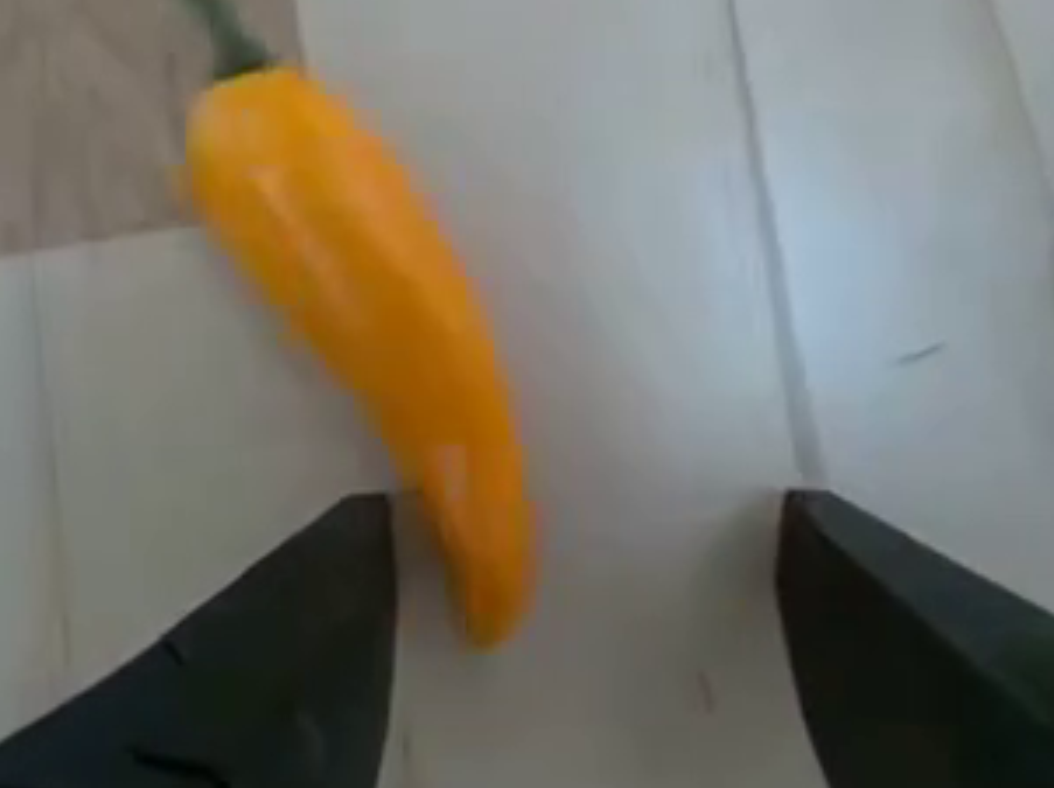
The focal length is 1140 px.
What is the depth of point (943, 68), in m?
0.113
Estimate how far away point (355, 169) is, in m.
0.102
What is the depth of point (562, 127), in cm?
11.2
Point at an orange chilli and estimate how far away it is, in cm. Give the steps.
Pixel: (313, 208)
Edges: (298, 330), (443, 239)
Size in pixels = sqrt((443 - 298)^2 + (330 - 239)^2) = 171 px
Real size: about 1.5 cm
Distance from the camera = focal length * real size / size in pixels = 1140 * 1.5 / 171 = 10.0 cm
